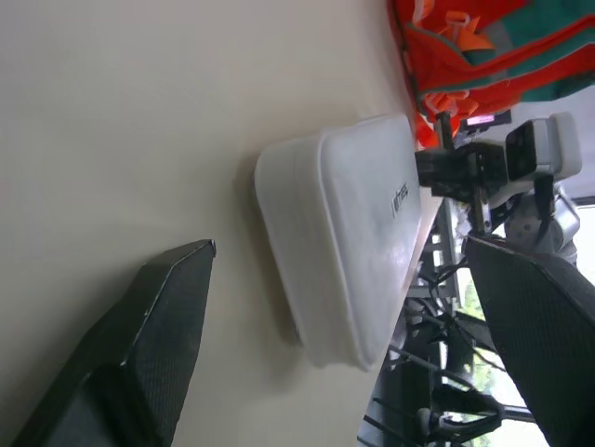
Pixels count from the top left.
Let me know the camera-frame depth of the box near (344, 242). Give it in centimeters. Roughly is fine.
11 centimeters

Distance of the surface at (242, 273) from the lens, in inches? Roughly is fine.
5 inches

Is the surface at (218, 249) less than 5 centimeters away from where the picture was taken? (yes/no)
No

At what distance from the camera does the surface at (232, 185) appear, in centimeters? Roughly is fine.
12 centimeters

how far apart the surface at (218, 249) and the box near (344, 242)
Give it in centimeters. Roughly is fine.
4 centimeters

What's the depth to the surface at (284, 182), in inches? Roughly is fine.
4 inches

